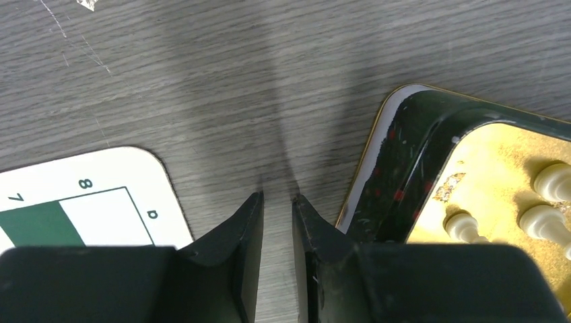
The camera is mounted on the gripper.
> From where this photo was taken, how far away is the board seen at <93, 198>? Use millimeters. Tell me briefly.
Somewhere near 148mm.
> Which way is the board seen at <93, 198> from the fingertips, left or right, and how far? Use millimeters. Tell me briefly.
93mm left, more or less.
